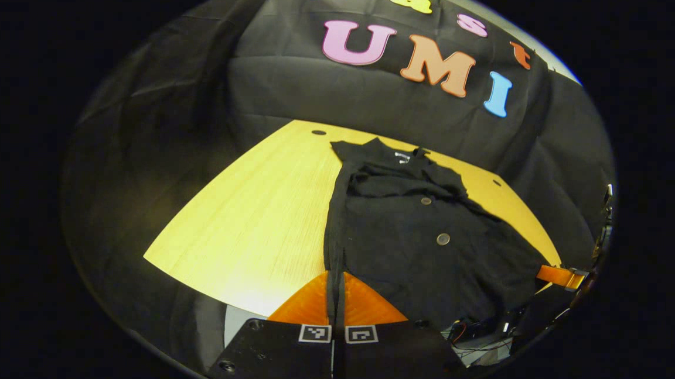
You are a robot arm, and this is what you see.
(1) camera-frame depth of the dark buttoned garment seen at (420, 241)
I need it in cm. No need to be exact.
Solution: It's 26 centimetres away.
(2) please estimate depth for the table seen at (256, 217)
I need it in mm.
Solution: I'd estimate 261 millimetres.
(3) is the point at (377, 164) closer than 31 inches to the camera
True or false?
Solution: true
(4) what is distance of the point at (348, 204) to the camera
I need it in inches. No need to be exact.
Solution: Its depth is about 12 inches.
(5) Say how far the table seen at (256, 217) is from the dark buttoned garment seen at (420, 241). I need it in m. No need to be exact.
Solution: It's about 0.26 metres.
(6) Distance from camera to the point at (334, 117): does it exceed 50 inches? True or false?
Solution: false
